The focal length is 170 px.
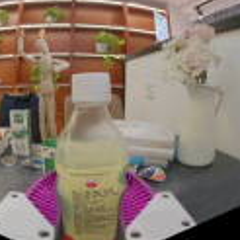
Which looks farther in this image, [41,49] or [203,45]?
[41,49]

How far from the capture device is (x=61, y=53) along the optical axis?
6.920 ft

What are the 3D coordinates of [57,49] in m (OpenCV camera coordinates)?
(-0.874, -1.003, 2.174)

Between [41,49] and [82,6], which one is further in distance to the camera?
[82,6]

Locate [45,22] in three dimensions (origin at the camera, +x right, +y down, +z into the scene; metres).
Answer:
(-0.996, -1.360, 1.931)

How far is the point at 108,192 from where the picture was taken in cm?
11.0

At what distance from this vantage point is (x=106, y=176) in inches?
4.22

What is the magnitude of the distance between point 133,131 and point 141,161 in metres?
0.084

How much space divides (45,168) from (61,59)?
215.7 cm

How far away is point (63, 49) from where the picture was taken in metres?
2.200

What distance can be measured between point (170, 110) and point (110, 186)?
2.462 ft

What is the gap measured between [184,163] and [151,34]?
100.37 inches

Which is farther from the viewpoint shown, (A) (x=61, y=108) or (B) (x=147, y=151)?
(A) (x=61, y=108)

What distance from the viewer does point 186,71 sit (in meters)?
0.350

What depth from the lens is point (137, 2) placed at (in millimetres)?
2222

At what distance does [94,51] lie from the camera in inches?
92.35

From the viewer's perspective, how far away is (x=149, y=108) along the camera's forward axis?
1.030 metres
